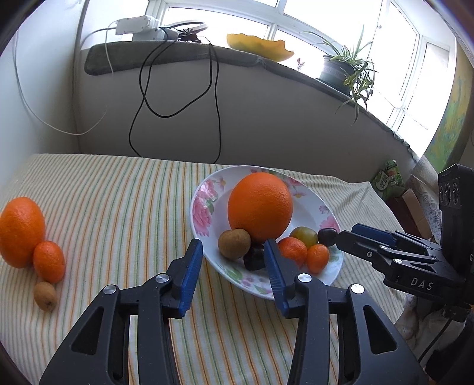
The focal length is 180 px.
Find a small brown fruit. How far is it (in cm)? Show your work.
Position in the image: (234, 242)
Endpoints: (218, 246), (250, 242)
Apparent span = √((250 - 218)² + (246 - 242)²) = 32 px
True span ≈ 2.7 cm
Depth = focal length · true span / apparent span = 180 · 2.7 / 32 = 15.2 cm
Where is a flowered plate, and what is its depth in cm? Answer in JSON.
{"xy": [209, 199], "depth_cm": 19.1}
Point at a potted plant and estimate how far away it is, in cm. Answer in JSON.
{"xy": [351, 68], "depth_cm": 31.9}
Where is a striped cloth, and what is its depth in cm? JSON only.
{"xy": [117, 214], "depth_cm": 16.9}
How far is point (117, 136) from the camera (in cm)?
38.4
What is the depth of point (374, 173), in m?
0.66
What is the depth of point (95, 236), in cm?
14.3
